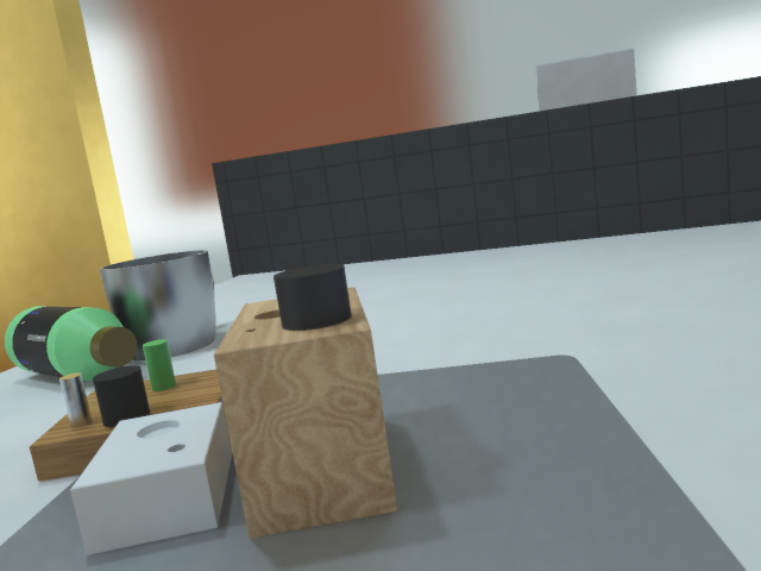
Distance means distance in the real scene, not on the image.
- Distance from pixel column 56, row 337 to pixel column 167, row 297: 3.4 inches
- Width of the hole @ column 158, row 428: 0.7 inches
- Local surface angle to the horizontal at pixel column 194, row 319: 83°
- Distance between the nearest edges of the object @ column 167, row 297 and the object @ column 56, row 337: 0.3 inches
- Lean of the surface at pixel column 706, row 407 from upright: 90°
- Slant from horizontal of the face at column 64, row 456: 90°
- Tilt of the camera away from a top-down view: 80°
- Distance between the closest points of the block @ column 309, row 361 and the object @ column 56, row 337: 7.5 inches
